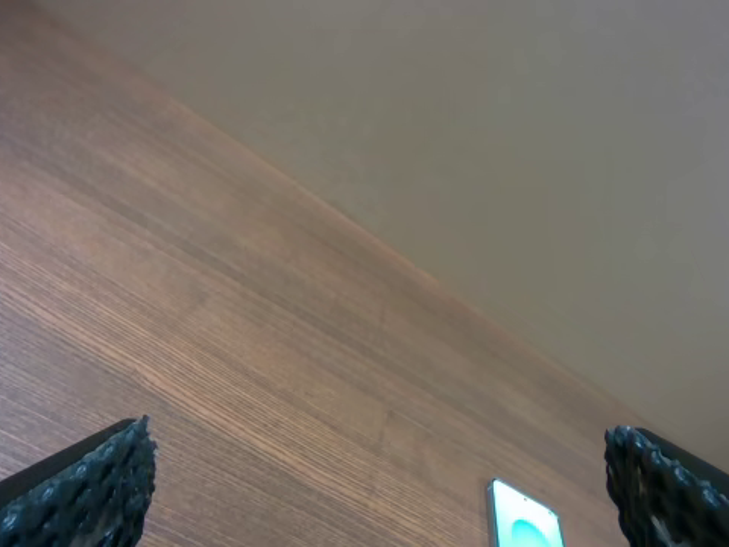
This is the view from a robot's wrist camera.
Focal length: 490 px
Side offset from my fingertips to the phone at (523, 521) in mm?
100 right

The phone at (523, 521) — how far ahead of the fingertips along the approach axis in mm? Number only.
181

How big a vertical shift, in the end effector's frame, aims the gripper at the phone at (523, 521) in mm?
260 down

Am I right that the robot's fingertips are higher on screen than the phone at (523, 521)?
yes

